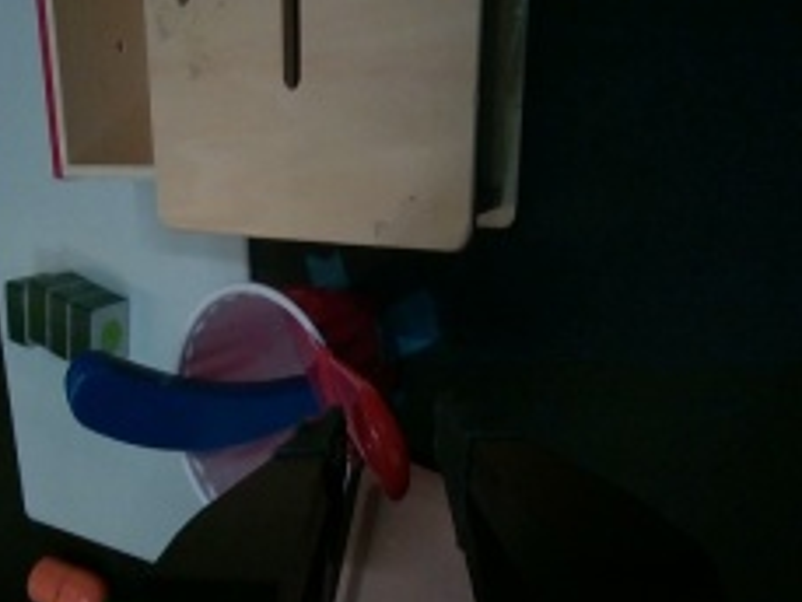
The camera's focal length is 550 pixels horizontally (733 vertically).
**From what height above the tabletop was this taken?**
about 12.3 in

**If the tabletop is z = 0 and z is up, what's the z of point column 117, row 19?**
about 2.1 in

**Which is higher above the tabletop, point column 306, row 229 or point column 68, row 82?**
point column 306, row 229

